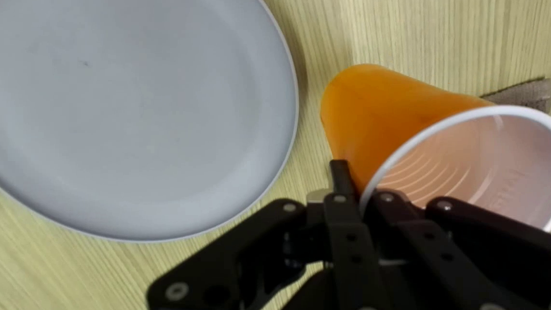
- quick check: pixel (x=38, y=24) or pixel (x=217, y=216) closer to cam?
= pixel (x=38, y=24)
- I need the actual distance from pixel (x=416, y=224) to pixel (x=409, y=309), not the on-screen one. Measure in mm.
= 29
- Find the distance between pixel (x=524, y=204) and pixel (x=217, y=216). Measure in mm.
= 256
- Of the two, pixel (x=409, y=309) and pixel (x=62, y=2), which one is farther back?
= pixel (x=62, y=2)
